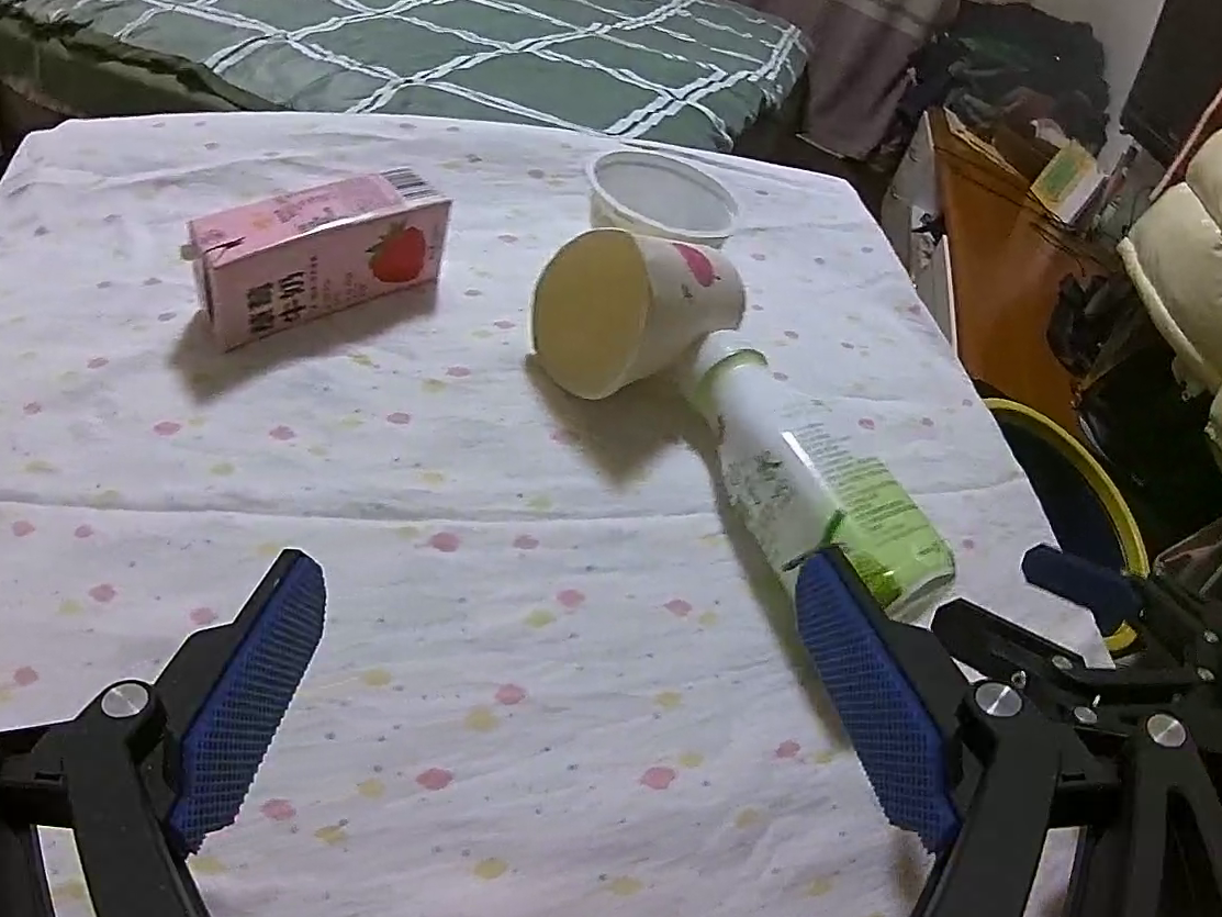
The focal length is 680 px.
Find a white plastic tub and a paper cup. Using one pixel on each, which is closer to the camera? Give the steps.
White plastic tub: at (662, 198), depth ~ 38.6 cm
Paper cup: at (635, 311), depth ~ 27.1 cm
Comparison: 27.1 < 38.6
Answer: paper cup
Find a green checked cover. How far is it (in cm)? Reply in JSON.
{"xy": [382, 14], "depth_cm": 120.7}
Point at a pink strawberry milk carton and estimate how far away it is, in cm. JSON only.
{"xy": [322, 256], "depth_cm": 28.1}
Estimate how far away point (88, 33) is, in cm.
102.2
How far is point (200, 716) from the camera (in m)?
0.072
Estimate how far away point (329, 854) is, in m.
0.152
